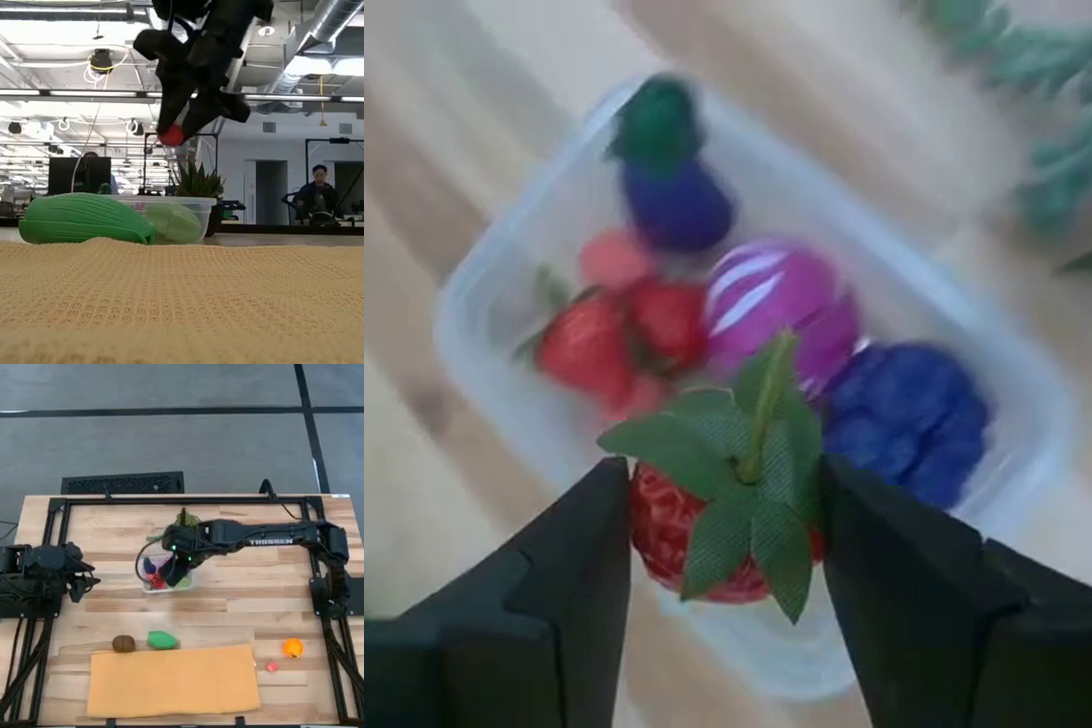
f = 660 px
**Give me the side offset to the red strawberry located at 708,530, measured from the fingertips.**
4 millimeters left.

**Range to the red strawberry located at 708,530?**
94 millimeters.

